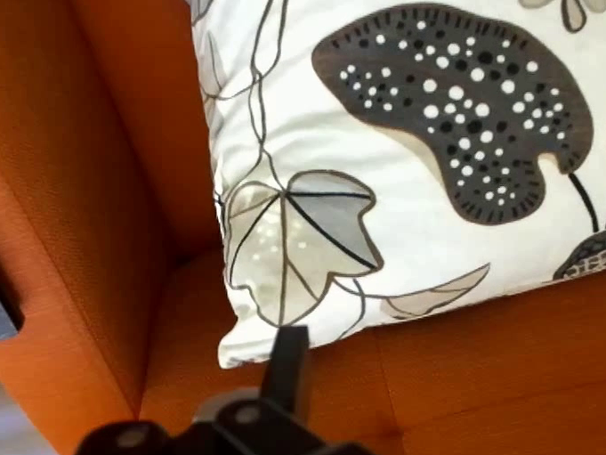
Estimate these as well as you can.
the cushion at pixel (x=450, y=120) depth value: 36.3 centimetres
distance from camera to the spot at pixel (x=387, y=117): 37.1 centimetres
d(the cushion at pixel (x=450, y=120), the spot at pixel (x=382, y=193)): 5.7 centimetres
